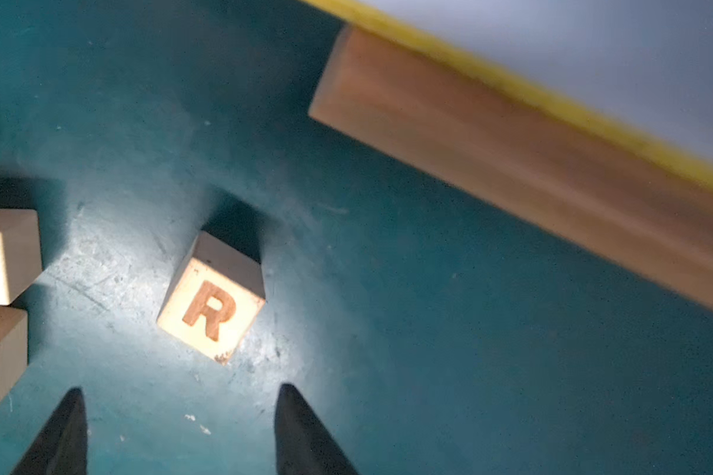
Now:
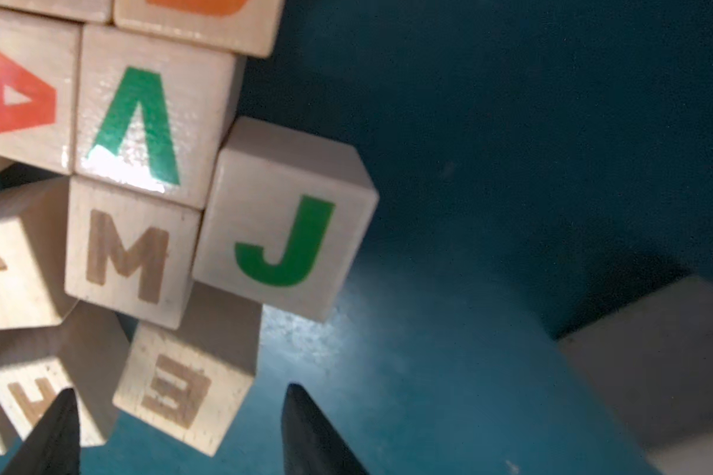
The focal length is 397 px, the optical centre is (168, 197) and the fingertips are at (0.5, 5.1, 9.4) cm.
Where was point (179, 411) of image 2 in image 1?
out of view
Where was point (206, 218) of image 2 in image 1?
out of view
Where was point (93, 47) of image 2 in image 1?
out of view
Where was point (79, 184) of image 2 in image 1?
out of view
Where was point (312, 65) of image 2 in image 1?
[1, 174]
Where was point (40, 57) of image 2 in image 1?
out of view
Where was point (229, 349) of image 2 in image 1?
out of view
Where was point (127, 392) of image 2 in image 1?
out of view
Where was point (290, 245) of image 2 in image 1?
out of view
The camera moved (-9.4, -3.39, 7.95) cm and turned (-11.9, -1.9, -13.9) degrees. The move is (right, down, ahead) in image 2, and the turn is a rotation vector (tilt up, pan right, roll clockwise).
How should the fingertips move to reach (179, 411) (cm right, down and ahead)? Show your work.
Match in image 1: out of view, so can't triangulate
Depth by eye ≈ 9.8 cm
Right of the camera ≈ 0.3 cm
Down from the camera ≈ 4.9 cm
From the fingertips = (right, down, depth) - fingertips = (0.3, 4.9, 9.8) - (0.5, 5.1, 9.4) = (-0.2, -0.2, 0.4) cm
Is that point where the fingertips would close? yes
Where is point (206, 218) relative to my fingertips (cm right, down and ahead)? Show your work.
Match in image 1: out of view, so can't triangulate
Depth by eye ≈ 8.1 cm
Right of the camera = (x - centre x) * depth / focal length = (206 - 168) * 8.1 / 397 = 0.8 cm
Down from the camera = (y - centre y) * depth / focal length = (218 - 197) * 8.1 / 397 = 0.4 cm
From the fingertips = (right, down, depth) - fingertips = (0.8, 0.4, 8.1) - (0.5, 5.1, 9.4) = (0.3, -4.7, -1.3) cm
Is that point where the fingertips would close? no
